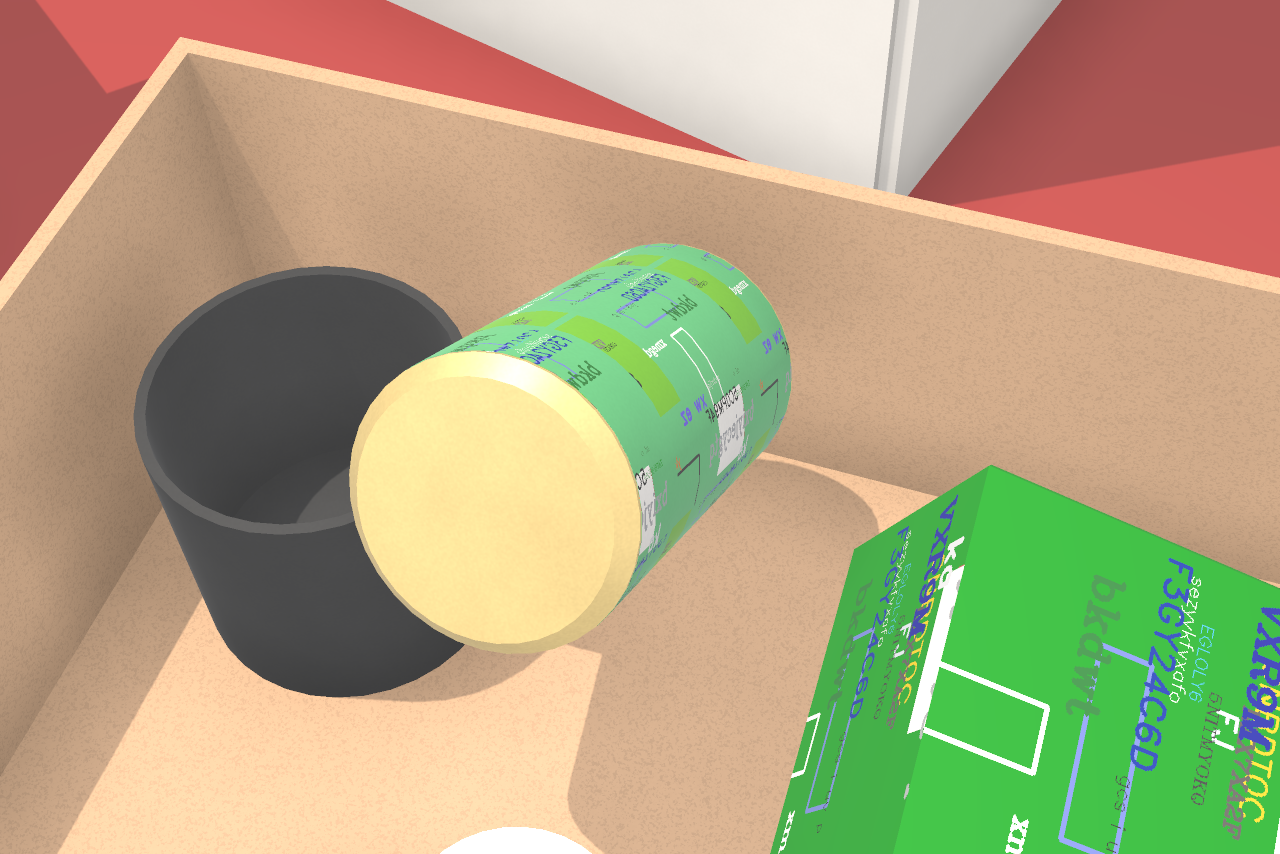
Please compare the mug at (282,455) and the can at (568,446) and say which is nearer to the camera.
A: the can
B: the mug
A
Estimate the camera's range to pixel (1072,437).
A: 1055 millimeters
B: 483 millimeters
B
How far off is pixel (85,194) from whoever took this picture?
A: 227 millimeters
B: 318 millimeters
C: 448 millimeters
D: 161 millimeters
C
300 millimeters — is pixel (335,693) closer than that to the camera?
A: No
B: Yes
A
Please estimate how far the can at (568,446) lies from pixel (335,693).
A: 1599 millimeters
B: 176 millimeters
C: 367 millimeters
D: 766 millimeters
B
